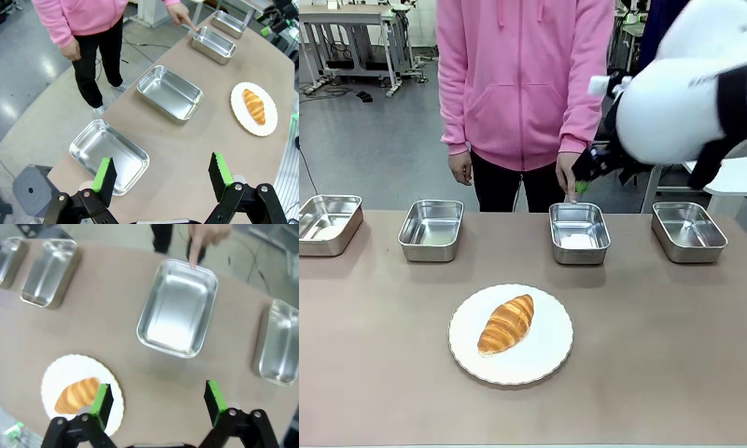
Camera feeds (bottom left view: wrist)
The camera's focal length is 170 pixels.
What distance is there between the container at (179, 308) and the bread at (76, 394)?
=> Approximately 29.2 centimetres.
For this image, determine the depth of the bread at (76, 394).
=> Approximately 32.5 centimetres.
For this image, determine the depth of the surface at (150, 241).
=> Approximately 134.8 centimetres.
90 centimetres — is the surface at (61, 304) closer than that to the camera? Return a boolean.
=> True
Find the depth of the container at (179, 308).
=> Approximately 36.4 centimetres.
